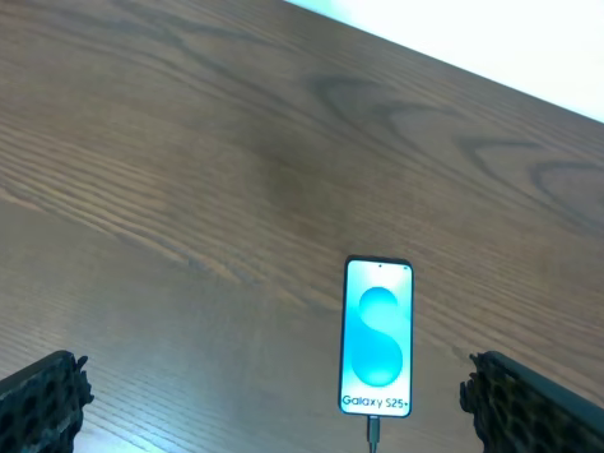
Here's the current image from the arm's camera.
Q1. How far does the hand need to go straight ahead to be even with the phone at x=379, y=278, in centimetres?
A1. 30.8 cm forward.

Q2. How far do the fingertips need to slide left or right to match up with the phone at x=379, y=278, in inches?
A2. For the phone at x=379, y=278: 4.5 in right.

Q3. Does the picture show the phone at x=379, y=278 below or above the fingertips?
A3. In the picture, the phone at x=379, y=278 is above the fingertips.

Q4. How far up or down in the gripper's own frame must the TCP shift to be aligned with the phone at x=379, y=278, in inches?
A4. Go 6.7 in down.

